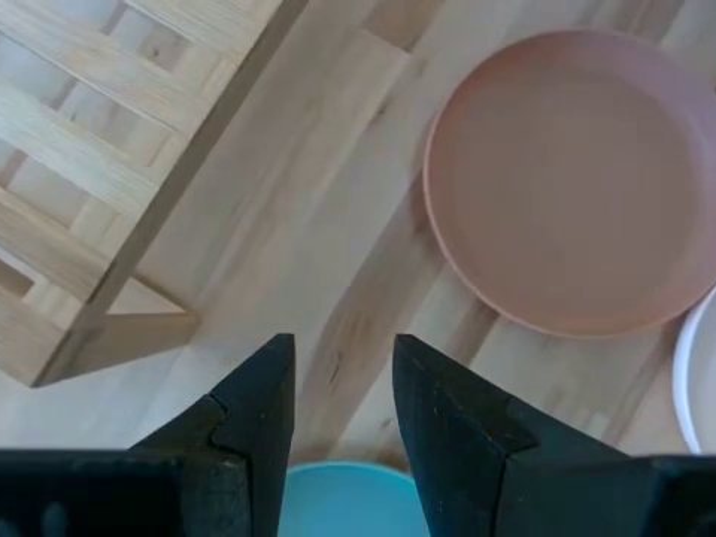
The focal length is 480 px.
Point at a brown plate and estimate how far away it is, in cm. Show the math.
Pixel: (586, 166)
Edges: (500, 309), (671, 63)
Size in pixels = sqrt((671 - 500)^2 + (309 - 63)^2) = 300 px
Physical size ≈ 18.5 cm
Depth = focal length * physical size / size in pixels = 480 * 18.5 / 300 = 29.6 cm
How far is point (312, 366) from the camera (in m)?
0.30
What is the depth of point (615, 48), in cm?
29.7
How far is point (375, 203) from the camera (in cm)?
30.7
